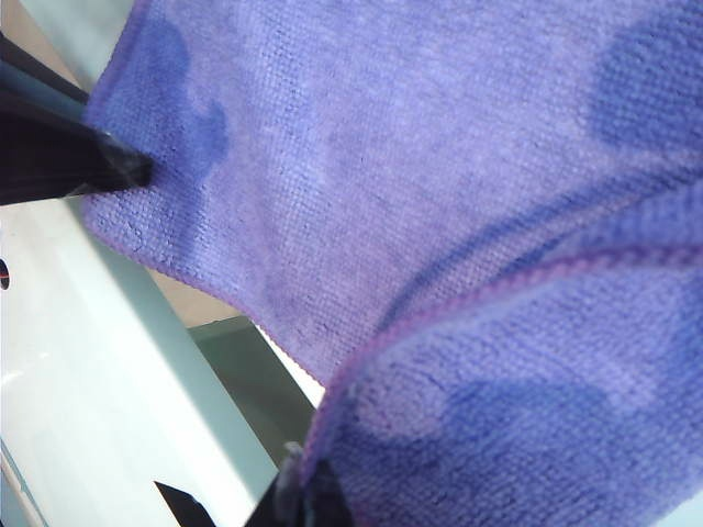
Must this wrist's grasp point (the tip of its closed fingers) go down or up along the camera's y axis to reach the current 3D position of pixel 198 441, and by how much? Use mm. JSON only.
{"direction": "down", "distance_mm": 47}

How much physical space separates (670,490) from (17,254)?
13.64 inches

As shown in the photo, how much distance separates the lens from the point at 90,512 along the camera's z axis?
318 millimetres

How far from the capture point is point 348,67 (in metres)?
0.137

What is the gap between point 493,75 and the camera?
0.115 metres

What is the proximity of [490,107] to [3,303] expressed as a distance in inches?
13.93

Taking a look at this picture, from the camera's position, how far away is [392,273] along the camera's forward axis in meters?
0.139

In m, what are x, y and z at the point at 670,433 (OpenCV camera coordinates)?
(0.063, 0.034, 0.101)

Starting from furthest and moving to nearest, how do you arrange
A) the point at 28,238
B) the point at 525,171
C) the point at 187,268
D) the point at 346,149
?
the point at 28,238, the point at 187,268, the point at 346,149, the point at 525,171

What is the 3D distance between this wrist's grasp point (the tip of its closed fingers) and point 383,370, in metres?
0.025

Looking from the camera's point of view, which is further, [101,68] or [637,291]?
[101,68]

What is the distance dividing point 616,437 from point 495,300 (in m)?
0.037

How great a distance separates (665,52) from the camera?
0.317 ft

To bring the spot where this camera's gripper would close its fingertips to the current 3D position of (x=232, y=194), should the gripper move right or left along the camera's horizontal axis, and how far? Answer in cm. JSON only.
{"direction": "left", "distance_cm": 3.3}

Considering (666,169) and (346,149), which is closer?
(666,169)

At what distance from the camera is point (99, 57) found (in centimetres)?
21.4

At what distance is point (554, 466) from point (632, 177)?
0.206ft

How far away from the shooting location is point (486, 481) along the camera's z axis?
0.362 feet

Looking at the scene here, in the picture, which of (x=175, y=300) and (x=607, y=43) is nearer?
(x=607, y=43)

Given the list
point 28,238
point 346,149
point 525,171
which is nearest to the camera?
point 525,171

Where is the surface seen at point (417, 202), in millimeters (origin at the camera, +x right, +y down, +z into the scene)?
(16, -16, 131)

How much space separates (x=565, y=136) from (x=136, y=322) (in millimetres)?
214

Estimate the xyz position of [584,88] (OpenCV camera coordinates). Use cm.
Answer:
(4.7, -3.6, 10.5)

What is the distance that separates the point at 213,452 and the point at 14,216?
0.194 metres

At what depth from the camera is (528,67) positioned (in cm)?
11.1

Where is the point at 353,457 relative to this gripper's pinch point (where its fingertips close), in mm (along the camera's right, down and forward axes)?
(8, 7, 17)

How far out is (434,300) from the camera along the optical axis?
0.132m
